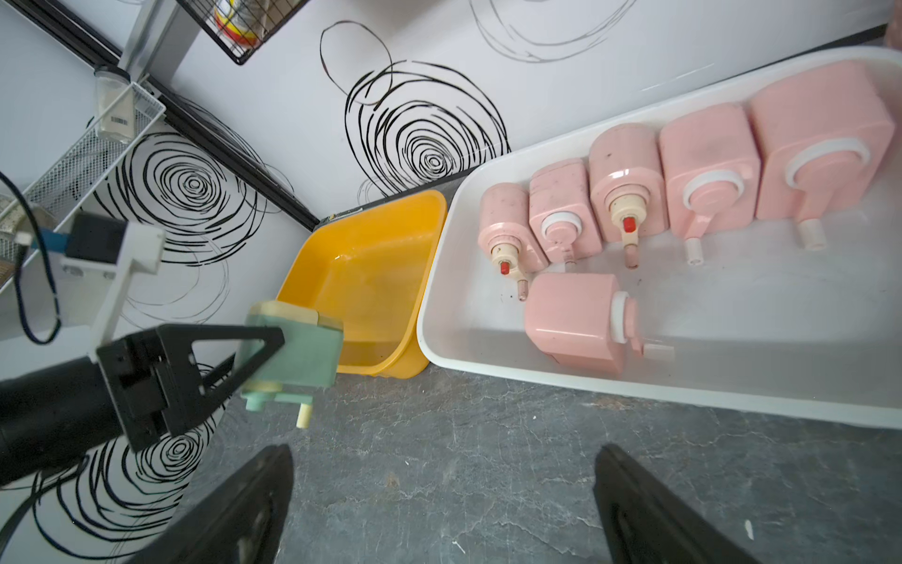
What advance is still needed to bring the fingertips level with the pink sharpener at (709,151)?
18.4cm in the pointing direction.
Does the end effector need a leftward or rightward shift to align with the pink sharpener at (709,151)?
Pretty sure it's right.
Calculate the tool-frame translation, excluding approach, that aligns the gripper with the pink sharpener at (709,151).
Shift 19.4cm right and 6.4cm up.
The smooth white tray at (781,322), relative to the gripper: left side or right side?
Right!
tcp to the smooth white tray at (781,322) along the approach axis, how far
Looks like 12.7cm.
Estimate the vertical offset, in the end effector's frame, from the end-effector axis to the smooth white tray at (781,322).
It's 3.6cm down in the gripper's frame.
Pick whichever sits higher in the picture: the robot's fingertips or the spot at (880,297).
The spot at (880,297) is higher in the picture.
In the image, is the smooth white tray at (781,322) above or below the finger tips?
In the image, the smooth white tray at (781,322) is above the finger tips.
